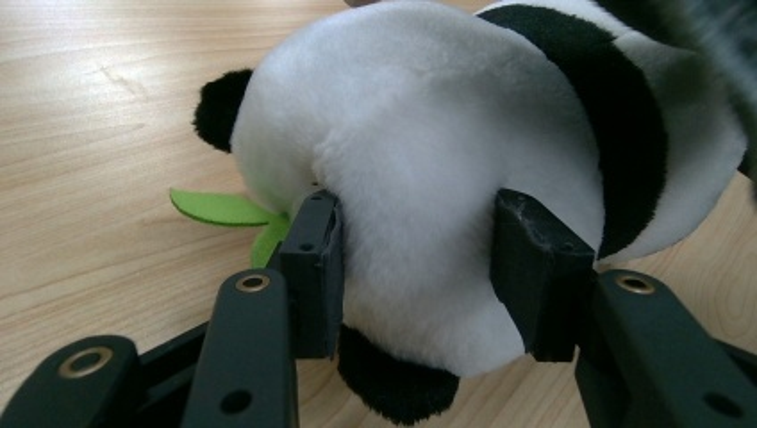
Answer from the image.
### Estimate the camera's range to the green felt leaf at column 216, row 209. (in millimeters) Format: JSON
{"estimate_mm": 133}

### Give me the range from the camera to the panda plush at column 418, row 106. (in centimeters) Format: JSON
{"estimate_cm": 10}

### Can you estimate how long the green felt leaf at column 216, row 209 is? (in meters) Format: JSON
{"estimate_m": 0.04}

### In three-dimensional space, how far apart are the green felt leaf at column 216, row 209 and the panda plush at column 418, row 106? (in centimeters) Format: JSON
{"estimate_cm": 8}

